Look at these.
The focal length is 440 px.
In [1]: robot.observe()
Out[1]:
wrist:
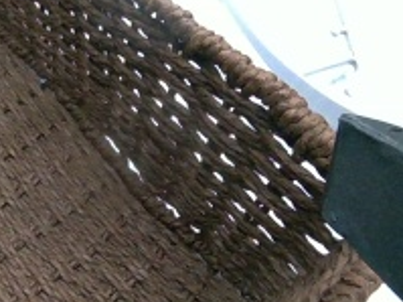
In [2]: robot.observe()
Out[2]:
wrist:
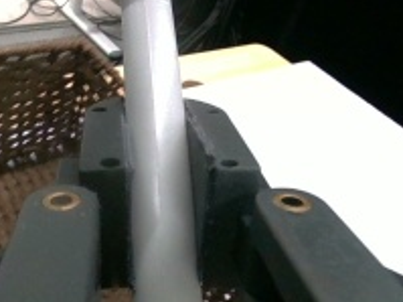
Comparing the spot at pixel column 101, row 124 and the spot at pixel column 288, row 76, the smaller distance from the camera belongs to the spot at pixel column 101, row 124.
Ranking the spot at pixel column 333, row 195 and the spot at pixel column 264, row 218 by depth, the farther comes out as the spot at pixel column 333, row 195.
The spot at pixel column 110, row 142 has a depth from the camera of 96 millimeters.
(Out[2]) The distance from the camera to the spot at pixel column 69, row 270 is 60 millimeters.
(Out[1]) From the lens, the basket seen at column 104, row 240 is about 226 millimeters away.
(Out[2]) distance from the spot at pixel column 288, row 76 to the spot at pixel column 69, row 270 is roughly 736 millimeters
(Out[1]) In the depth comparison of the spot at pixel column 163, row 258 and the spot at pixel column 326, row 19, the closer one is the spot at pixel column 163, row 258.
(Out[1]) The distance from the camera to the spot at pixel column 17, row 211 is 222 millimeters.
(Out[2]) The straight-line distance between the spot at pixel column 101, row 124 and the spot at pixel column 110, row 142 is 10 millimeters.
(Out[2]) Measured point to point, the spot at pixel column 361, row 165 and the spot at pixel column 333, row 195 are 98 millimeters apart.
